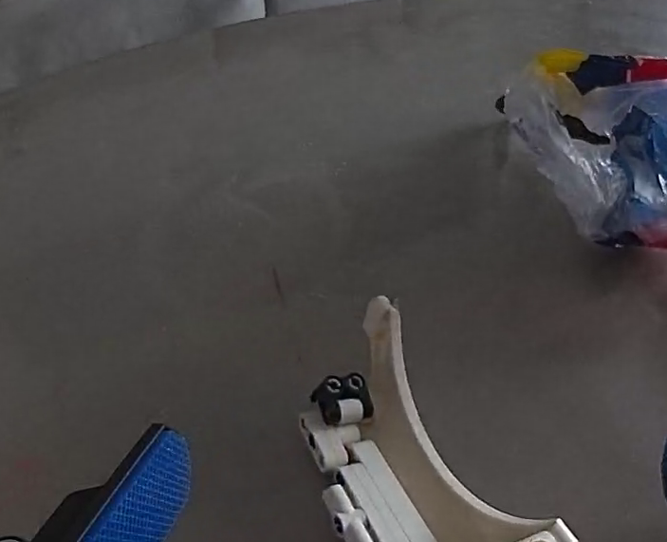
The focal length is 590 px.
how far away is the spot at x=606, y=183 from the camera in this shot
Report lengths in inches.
8.9 inches
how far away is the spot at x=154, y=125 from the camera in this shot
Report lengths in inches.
15.7 inches
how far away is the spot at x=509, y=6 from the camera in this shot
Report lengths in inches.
23.1 inches
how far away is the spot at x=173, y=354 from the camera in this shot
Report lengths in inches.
8.9 inches
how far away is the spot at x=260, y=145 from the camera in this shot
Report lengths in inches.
14.0 inches
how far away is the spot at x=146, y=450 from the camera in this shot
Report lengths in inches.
3.9 inches
